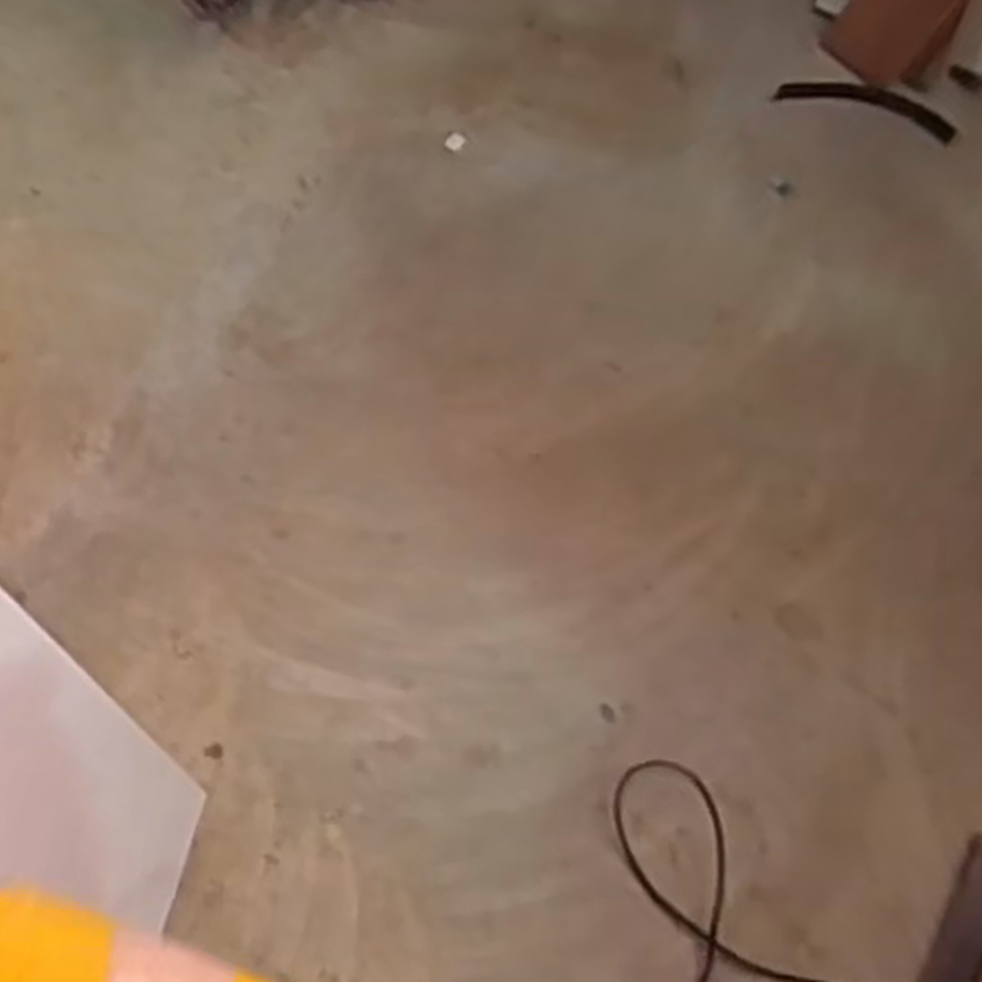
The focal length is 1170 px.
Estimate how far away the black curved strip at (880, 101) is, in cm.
143.7
